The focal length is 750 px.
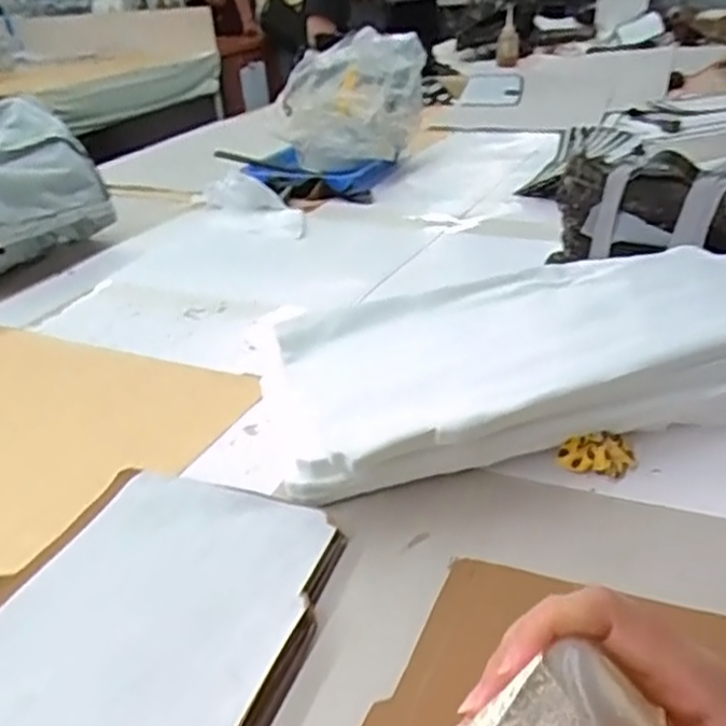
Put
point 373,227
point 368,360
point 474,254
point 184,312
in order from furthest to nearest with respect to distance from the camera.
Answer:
point 373,227, point 474,254, point 184,312, point 368,360

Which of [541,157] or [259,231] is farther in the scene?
[541,157]

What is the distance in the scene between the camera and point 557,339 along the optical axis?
55.9 centimetres

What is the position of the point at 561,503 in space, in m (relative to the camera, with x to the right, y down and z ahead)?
(0.141, 0.100, 0.530)

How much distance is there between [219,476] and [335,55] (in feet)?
2.768

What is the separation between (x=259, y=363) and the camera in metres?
0.690

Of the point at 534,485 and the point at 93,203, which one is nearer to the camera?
the point at 534,485

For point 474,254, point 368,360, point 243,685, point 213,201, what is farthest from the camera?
point 213,201

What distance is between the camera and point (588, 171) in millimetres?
773

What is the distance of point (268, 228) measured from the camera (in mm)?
1035

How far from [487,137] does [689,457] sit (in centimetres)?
105.9

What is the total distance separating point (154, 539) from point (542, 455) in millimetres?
273

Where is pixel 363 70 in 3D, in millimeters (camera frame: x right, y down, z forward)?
(1, -492, 1259)

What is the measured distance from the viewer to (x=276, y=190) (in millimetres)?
1110

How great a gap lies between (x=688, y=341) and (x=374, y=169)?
0.721 metres

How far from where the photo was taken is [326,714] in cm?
38.3

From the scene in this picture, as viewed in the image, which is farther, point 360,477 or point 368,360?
point 368,360

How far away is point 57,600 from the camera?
434 millimetres

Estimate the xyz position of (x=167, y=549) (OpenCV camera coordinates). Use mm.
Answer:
(-121, 116, 463)

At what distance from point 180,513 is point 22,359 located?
33.1 cm

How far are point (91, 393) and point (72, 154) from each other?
0.450m

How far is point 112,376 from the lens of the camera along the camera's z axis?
68.4cm

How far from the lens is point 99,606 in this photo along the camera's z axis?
1.403ft
